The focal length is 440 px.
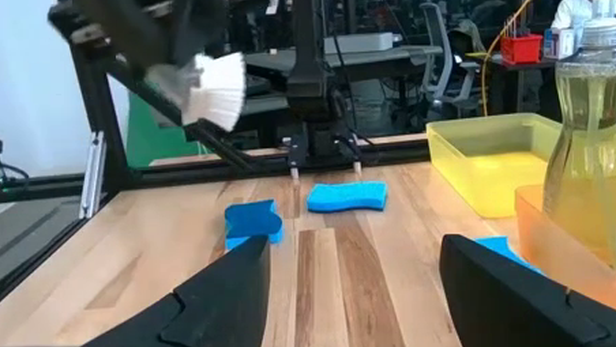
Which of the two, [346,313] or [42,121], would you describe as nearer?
[346,313]

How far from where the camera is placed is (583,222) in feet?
1.22

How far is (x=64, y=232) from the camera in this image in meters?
0.65

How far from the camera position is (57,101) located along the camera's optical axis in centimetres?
337.3

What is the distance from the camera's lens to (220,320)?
6.8 cm

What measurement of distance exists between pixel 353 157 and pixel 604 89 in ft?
1.50

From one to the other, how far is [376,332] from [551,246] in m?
0.17

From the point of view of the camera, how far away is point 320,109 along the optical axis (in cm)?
72.8

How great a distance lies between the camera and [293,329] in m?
0.38

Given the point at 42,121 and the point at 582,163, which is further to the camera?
the point at 42,121

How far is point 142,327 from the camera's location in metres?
0.06

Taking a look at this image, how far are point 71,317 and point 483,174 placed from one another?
1.539 ft

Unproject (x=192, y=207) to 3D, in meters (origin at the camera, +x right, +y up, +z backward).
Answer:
(-0.174, -0.052, -0.677)

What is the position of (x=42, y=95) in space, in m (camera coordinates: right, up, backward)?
(-1.942, 0.569, -3.278)

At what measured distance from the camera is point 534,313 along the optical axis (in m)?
0.07

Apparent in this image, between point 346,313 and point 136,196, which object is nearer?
point 346,313

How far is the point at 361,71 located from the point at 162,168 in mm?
596

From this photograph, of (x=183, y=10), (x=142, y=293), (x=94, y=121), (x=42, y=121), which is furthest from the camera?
(x=42, y=121)

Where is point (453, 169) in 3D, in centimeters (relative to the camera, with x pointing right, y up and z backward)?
(20.8, 0.6, -62.7)

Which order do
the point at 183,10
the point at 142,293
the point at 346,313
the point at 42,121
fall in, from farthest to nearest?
the point at 42,121 → the point at 142,293 → the point at 346,313 → the point at 183,10

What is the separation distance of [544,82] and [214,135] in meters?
2.52

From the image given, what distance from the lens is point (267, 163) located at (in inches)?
30.43

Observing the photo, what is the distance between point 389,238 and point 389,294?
112mm
